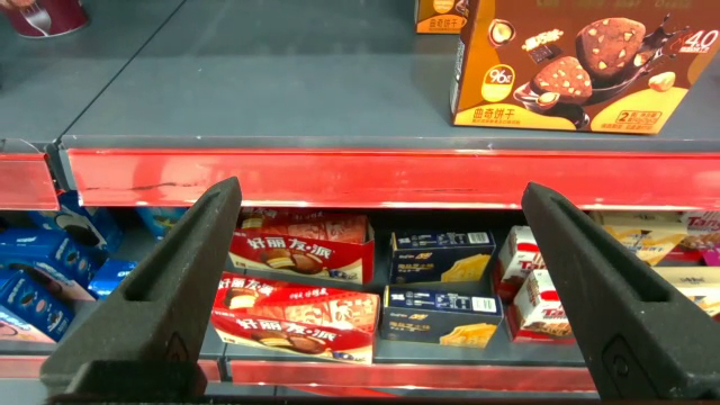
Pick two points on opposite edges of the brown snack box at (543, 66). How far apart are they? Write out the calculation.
True size ≈ 14.3 cm
Endpoints: (456, 66), (705, 66)
Apparent size = 705 − 456 = 249 px
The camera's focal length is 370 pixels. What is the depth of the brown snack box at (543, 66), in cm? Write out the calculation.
Distance from the camera = focal length × true size ÷ apparent size = 370 × 14.3 ÷ 249 = 21.2 cm
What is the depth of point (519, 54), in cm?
21.7
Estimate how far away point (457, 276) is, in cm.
63.3
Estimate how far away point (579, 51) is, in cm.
21.4
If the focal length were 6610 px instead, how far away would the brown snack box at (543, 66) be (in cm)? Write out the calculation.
Distance from the camera = focal length × true size ÷ apparent size = 6610 × 14.3 ÷ 249 = 379.6 cm
